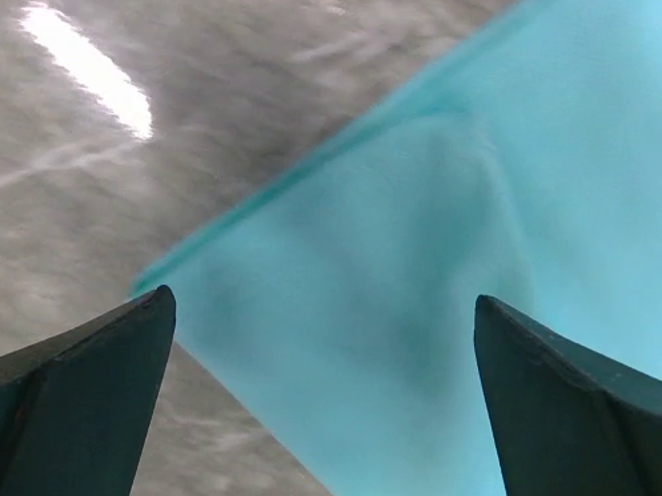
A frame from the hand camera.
In the depth comparison of pixel (516, 136) and pixel (428, 392), the closer one is pixel (516, 136).
The camera is separated from pixel (418, 270) by 8 inches.
Seen from the camera, pixel (354, 176) lies at a depth of 7 inches.
Measured from the camera, pixel (297, 255) is 8 inches away.
Pixel (433, 109) lies at roughly 7 inches from the camera.
